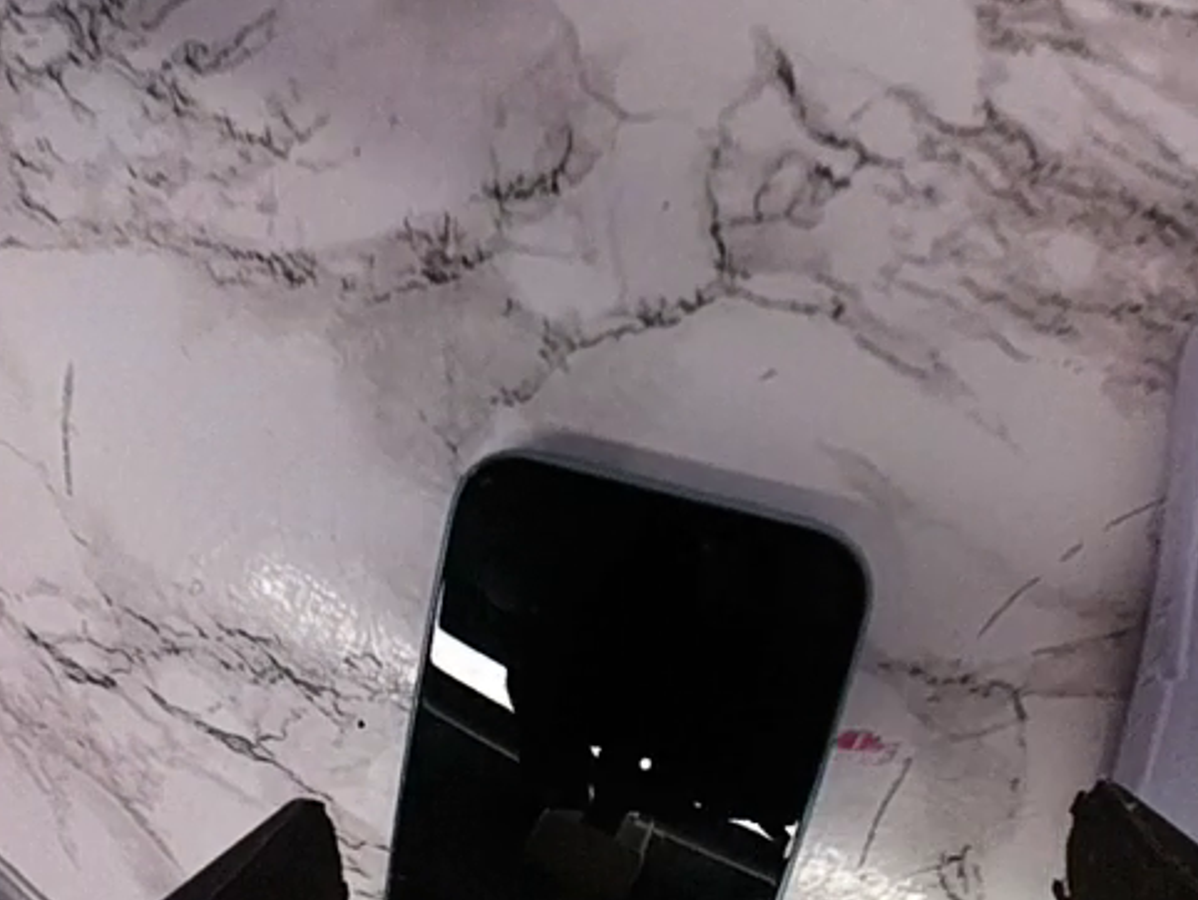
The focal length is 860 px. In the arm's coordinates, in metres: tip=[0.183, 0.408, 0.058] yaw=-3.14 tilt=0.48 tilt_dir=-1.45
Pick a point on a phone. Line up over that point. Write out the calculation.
Phone: at (644, 642)
Spot straight below the gripper: (719, 736)
Error right in the picture ≈ -0.012 m
Error up in the picture ≈ 0.016 m
Picture right, in the arm's axes = (cos(yaw), sin(yaw)) = (cos(-3.14), sin(-3.14)) = (-1.000, -0.002)
Picture up, in the arm's axes = (-sin(yaw), cos(yaw)) = (0.002, -1.000)
Move = error right * picture right + error up * picture up = -0.012 * (-1.000, -0.002) + 0.016 * (0.002, -1.000) = (0.012, -0.016) m
New position = tip + move = (0.183, 0.408) + (0.012, -0.016) = (0.195, 0.392) m
Distance to move = sqrt(0.012^2 + (-0.016)^2) = 0.02000 m
Lined up before the move (within 0.02 m)? 0.02000 >= 0.02, so no
